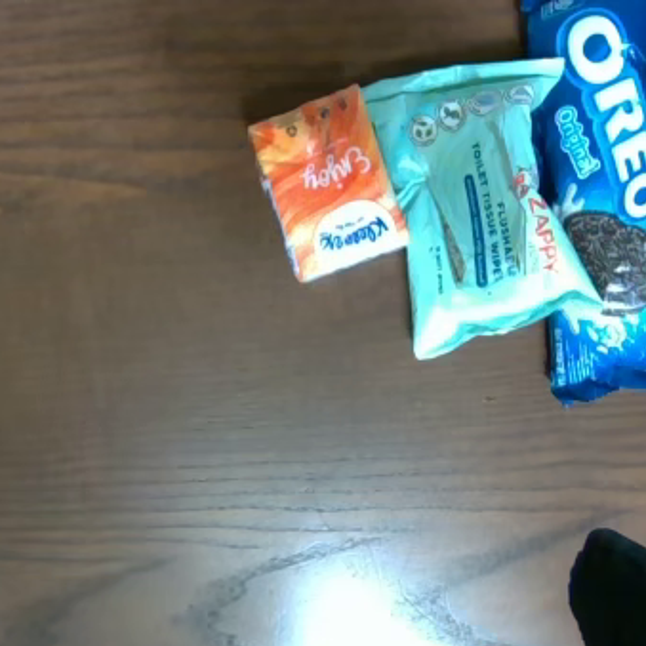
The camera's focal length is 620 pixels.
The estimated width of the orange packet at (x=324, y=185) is fifty millimetres.
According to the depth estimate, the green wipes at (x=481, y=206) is two hundred sixty millimetres from the camera.
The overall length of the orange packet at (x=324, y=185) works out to seventy-three millimetres.
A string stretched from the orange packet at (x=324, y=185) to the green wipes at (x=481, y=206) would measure sixty-seven millimetres.
